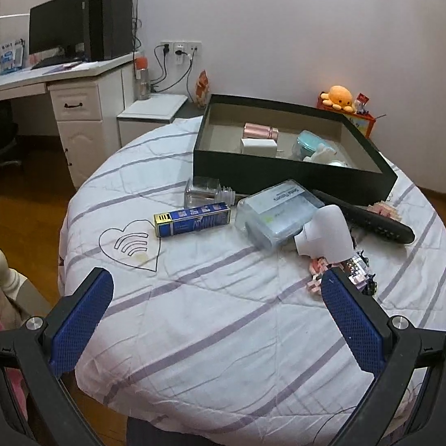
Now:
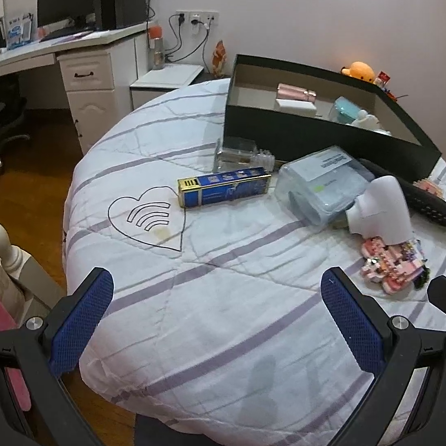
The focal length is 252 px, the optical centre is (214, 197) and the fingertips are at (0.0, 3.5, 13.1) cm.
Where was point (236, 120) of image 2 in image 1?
[203, 162]
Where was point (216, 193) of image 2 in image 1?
[184, 225]
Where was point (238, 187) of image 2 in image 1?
[203, 220]
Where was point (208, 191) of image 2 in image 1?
[178, 224]
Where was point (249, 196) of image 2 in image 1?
[213, 226]
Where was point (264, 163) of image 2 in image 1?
[226, 198]
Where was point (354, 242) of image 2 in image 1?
[303, 262]
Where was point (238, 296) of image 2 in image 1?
[200, 306]
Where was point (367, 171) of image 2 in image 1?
[317, 201]
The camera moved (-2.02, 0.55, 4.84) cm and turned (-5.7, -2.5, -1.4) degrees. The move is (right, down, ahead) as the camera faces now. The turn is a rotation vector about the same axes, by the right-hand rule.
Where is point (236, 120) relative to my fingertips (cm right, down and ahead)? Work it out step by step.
In image 1: (203, 162)
Lens distortion: small
With the camera's turn undone = (203, 162) rotated by (5.7, 2.5, 1.4) degrees = (215, 136)
Disparity in x = 215 - 236 = -21 px
Pixels from centre = 215 - 214 = 1 px
Depth = (focal length · move right - pixels from centre · move ahead) / disparity = (252 · (-2.02) - 1 · 4.84) / (-21) = (-509.04 - 4.84) / (-21) = -513.88 / (-21) = 24.5 cm
Right of the camera ≈ 2.2 cm
Down from the camera ≈ -7.8 cm
Offset = (right, down, depth) - fingertips = (2.2, -7.8, 24.5) - (0.0, 3.5, 13.1) = (2.2, -11.3, 11.4) cm
Between the fingers? no
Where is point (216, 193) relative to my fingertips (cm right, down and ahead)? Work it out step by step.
In image 1: (184, 225)
Lens distortion: small
With the camera's turn undone = (184, 225) rotated by (5.7, 2.5, 1.4) degrees = (195, 199)
Disparity in x = 195 - 216 = -21 px
Pixels from centre = 195 - 214 = -19 px
Depth = (focal length · move right - pixels from centre · move ahead) / disparity = (252 · (-2.02) - (-19) · 4.84) / (-21) = (-509.04 - (-91.96)) / (-21) = -417.08 / (-21) = 19.9 cm
Right of the camera = (x - centre x) · depth / focal length = (216 - 214) · 19.9 / 252 = 0.2 cm
Down from the camera = (y - centre y) · depth / focal length = (193 - 197) · 19.9 / 252 = -0.3 cm
Offset = (right, down, depth) - fingertips = (0.2, -0.3, 19.9) - (0.0, 3.5, 13.1) = (0.2, -3.8, 6.8) cm
Between the fingers? no
